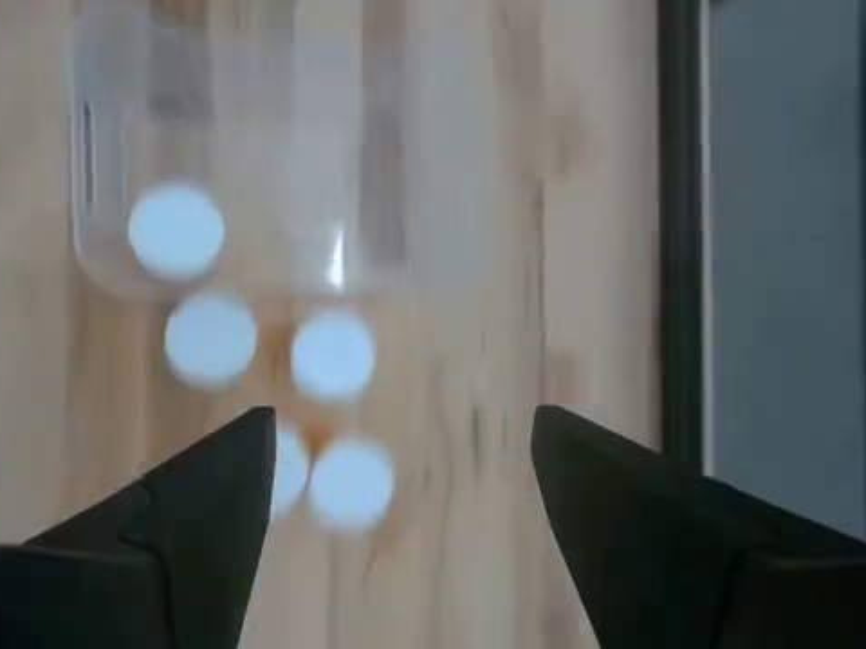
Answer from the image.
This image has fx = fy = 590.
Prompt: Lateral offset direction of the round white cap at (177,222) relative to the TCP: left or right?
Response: left

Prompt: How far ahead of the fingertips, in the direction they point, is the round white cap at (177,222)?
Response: 18.6 centimeters

